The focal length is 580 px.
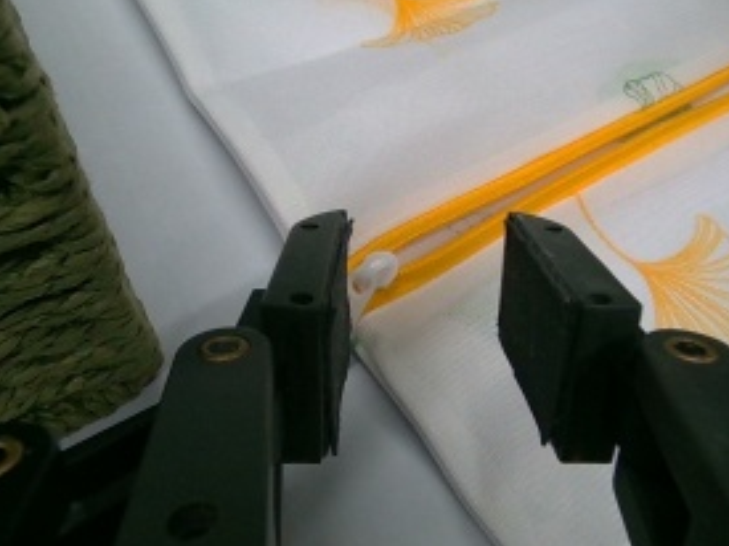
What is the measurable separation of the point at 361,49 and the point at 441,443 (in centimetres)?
12.2

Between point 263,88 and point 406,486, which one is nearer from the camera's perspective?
point 406,486

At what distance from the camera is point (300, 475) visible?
12.1 centimetres

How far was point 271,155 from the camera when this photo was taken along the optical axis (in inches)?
6.11

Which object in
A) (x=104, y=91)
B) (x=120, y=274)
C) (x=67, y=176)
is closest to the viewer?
(x=67, y=176)

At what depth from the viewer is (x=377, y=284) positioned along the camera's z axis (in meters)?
0.13

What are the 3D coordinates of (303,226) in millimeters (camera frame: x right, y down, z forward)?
(-11, -8, 101)

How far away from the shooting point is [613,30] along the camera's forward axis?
0.652 ft

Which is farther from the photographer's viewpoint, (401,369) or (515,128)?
(515,128)

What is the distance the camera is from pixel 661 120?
182 millimetres

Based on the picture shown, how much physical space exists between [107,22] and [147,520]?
0.16 metres

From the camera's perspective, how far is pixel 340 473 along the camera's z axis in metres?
0.12

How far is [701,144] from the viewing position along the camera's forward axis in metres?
0.18

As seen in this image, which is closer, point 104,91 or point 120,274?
point 120,274

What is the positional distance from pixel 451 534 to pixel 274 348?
67 millimetres

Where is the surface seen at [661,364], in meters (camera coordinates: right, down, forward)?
(0.036, 0.011, 0.068)

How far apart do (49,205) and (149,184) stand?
8.5 cm

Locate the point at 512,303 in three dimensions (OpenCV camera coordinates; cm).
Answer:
(2.6, 0.5, 10.0)

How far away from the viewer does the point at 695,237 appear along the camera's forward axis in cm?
16.2

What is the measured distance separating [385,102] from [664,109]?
0.09 m

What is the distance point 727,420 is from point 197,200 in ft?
0.41

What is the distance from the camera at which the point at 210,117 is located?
15.9 centimetres

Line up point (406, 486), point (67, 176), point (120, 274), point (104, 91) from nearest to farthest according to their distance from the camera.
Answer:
point (67, 176), point (120, 274), point (406, 486), point (104, 91)
